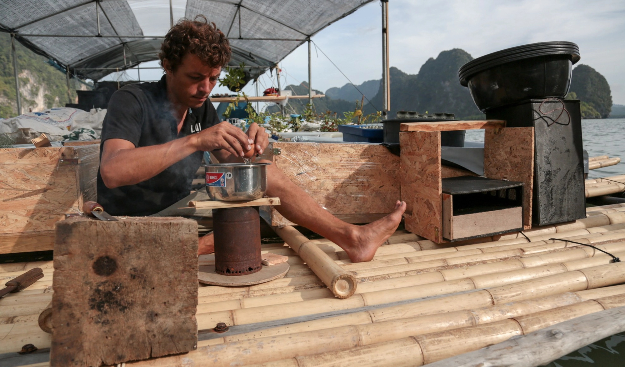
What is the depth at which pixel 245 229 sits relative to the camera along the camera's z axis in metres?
2.05

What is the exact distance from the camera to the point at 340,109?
69125mm

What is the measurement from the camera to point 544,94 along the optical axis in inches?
112

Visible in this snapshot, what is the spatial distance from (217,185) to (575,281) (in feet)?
6.30

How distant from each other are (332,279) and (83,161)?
1960 millimetres

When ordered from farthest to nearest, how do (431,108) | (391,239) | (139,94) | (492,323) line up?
(431,108)
(391,239)
(139,94)
(492,323)

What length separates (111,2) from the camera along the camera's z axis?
321 inches

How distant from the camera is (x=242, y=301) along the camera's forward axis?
182 cm

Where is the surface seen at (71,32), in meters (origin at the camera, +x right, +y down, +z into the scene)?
(-5.70, -3.56, 9.20)

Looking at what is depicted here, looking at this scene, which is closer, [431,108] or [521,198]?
[521,198]

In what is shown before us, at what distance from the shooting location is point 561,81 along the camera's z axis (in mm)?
2807

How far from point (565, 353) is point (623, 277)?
96 cm

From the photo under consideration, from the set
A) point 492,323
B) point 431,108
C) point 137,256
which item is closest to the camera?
point 137,256

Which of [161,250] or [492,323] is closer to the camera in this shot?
[161,250]

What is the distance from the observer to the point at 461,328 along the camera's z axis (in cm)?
159

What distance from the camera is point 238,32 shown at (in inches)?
419

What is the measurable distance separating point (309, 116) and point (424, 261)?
595 cm

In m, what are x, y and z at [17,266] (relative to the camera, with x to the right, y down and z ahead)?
(-1.80, 0.51, 2.38)

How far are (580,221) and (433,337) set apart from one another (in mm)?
2331

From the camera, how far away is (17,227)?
248 centimetres

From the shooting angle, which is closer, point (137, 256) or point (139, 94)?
point (137, 256)

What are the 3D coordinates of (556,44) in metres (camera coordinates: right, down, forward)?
(1.69, -0.96, 2.69)

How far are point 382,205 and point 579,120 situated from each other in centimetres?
158
